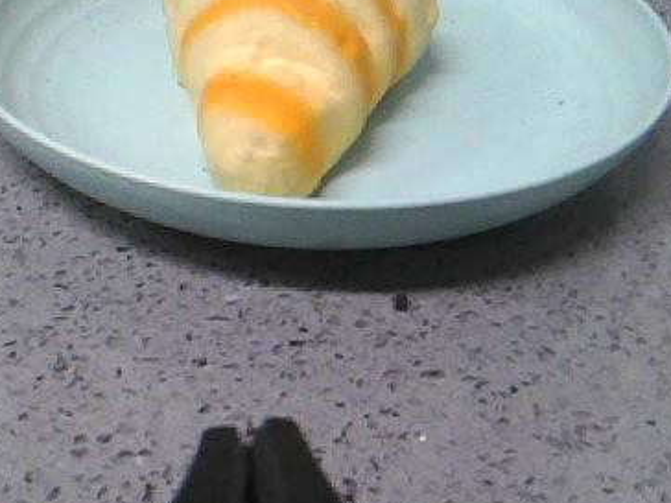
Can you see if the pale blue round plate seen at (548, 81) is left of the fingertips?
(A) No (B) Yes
A
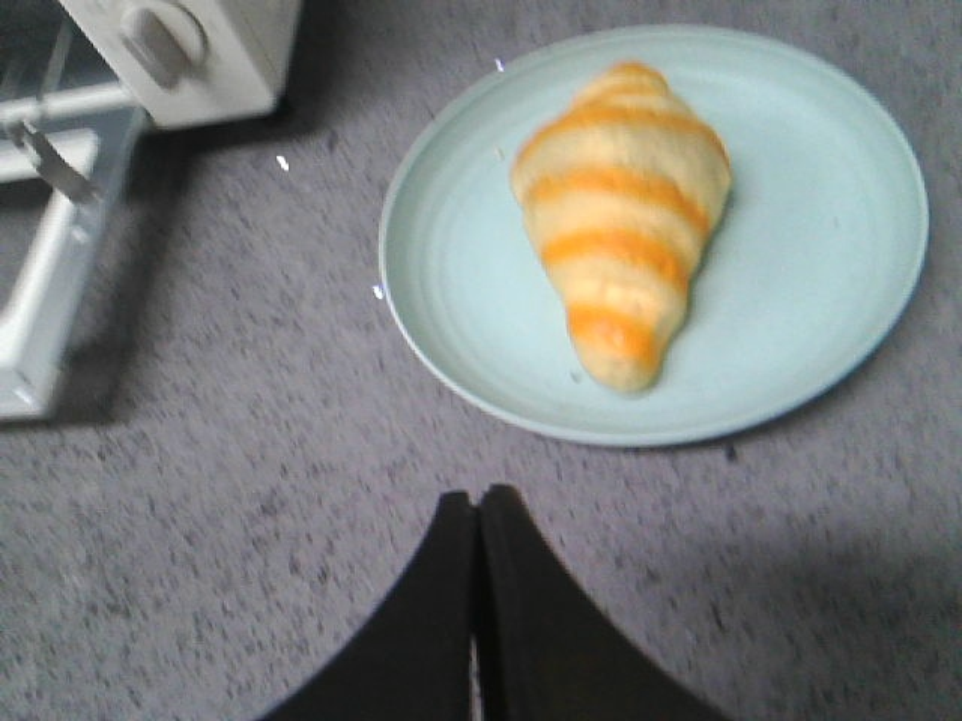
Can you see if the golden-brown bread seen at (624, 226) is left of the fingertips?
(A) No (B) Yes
A
